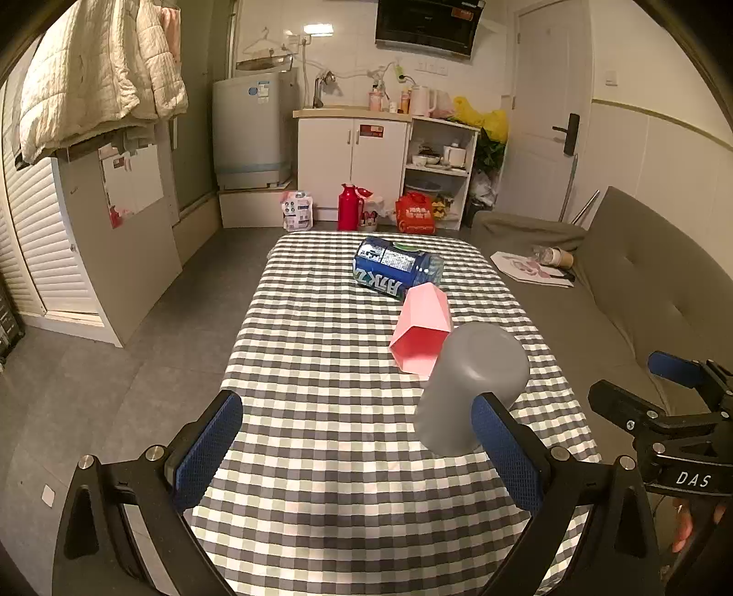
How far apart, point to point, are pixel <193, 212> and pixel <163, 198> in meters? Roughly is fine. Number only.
0.3
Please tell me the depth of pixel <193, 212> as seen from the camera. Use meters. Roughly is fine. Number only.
1.4
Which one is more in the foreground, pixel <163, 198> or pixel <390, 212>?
pixel <163, 198>
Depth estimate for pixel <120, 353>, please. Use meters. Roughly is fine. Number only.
0.9
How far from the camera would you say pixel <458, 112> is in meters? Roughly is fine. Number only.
1.6
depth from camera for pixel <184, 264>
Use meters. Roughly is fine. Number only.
1.4
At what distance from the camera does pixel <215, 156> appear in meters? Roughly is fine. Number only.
1.5
